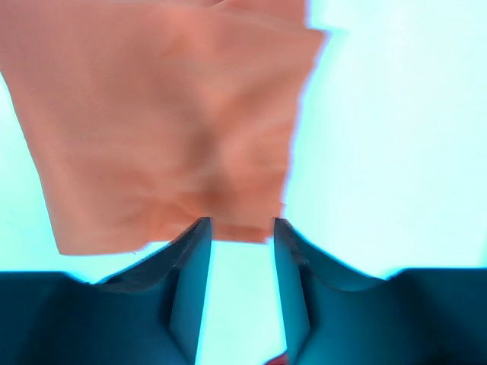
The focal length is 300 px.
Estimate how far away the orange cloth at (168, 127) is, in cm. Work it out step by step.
Actual size ≈ 20.6 cm
Edges: (21, 127), (293, 127)
Size in the image = 293 - 21 = 272 px
Distance from the camera = focal length · actual size / size in the image = 300 · 20.6 / 272 = 22.7 cm
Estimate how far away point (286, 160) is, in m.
0.287
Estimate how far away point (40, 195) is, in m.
0.221
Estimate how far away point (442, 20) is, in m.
0.274
